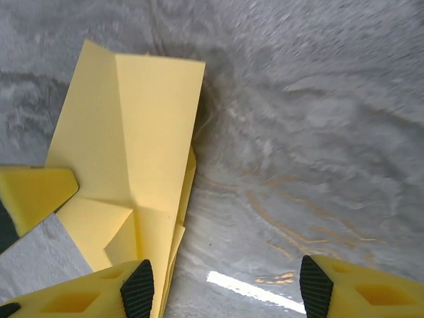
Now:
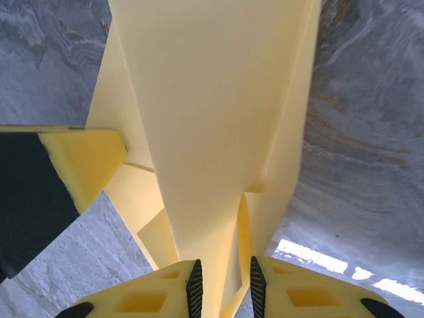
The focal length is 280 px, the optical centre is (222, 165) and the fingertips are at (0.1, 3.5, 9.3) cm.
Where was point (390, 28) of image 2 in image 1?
[220, 117]
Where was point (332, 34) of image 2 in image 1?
[196, 121]
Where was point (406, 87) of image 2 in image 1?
[231, 148]
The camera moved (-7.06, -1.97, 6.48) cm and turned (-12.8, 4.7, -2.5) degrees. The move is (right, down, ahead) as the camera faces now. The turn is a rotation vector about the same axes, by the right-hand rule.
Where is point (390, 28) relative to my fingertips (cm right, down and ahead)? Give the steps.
Same point in image 1: (220, 117)
Lens distortion: small
Corrected for the turn = (220, 117) rotated by (12.8, -4.7, 2.5) degrees = (200, 48)
Parallax in x = 200 - 390 = -190 px
Pixels from centre = 200 - 222 = -22 px
Depth = (focal length * move right - pixels from centre * move ahead) / parallax = (280 * (-7.06) - (-22) * 6.48) / (-190) = (-1976.8 - (-142.56)) / (-190) = -1834.24 / (-190) = 9.7 cm
Right of the camera = (x - centre x) * depth / focal length = (390 - 222) * 9.7 / 280 = 5.8 cm
Down from the camera = (y - centre y) * depth / focal length = (28 - 165) * 9.7 / 280 = -4.7 cm
From the fingertips = (right, down, depth) - fingertips = (5.8, -4.7, 9.7) - (0.1, 3.5, 9.3) = (5.7, -8.2, 0.4) cm
Is that point where the fingertips would close? no
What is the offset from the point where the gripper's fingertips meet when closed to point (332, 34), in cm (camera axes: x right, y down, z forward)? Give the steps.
Same point in image 1: (196, 121)
Lens distortion: small
Corrected for the turn = (196, 121) rotated by (12.8, -4.7, 2.5) degrees = (174, 51)
Parallax in x = 174 - 332 = -158 px
Pixels from centre = 174 - 222 = -48 px
Depth = (focal length * move right - pixels from centre * move ahead) / parallax = (280 * (-7.06) - (-48) * 6.48) / (-158) = (-1976.8 - (-311.04)) / (-158) = -1665.76 / (-158) = 10.5 cm
Right of the camera = (x - centre x) * depth / focal length = (332 - 222) * 10.5 / 280 = 4.1 cm
Down from the camera = (y - centre y) * depth / focal length = (34 - 165) * 10.5 / 280 = -4.9 cm
From the fingertips = (right, down, depth) - fingertips = (4.1, -4.9, 10.5) - (0.1, 3.5, 9.3) = (4.0, -8.4, 1.2) cm
Is that point where the fingertips would close? no
